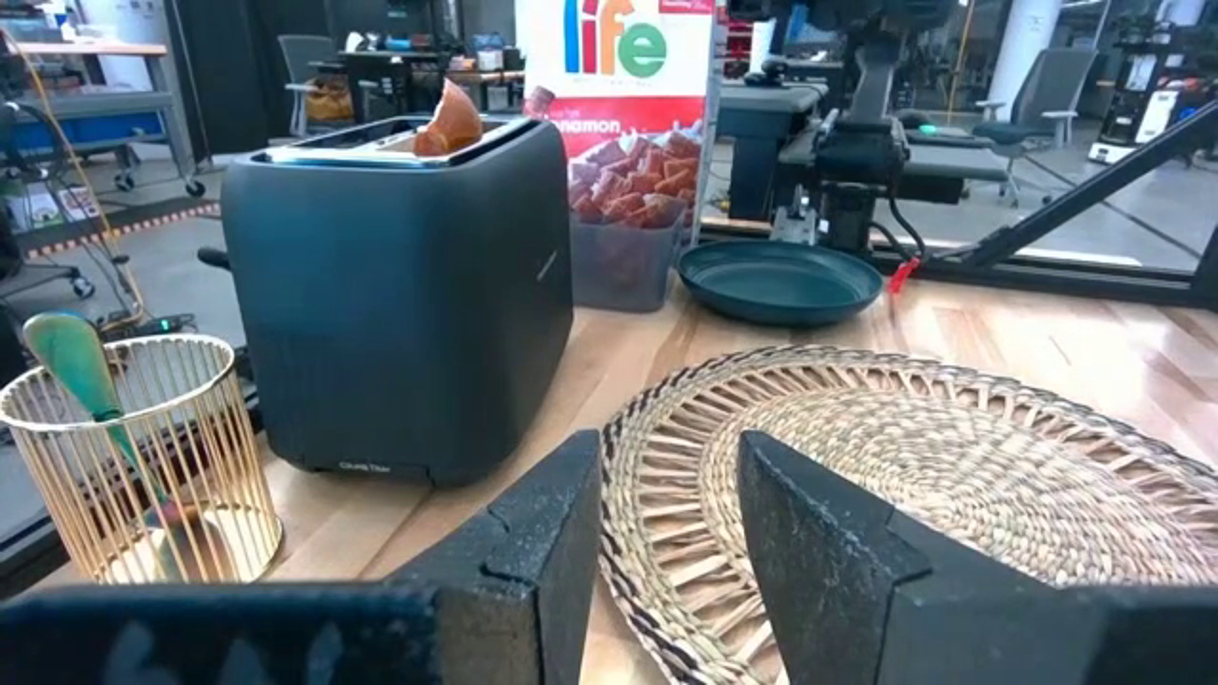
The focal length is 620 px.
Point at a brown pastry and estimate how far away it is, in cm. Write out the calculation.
Location: (448, 118)
Opposite edges: (433, 117), (476, 140)
Span in the image = sqrt((476 - 433)^2 + (140 - 117)^2) = 49 px
Physical span: about 2.7 cm
Distance = focal length * physical span / span in the image = 620 * 2.7 / 49 = 34.2 cm
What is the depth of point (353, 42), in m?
4.632
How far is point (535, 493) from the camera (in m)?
0.078
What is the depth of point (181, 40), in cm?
423.9
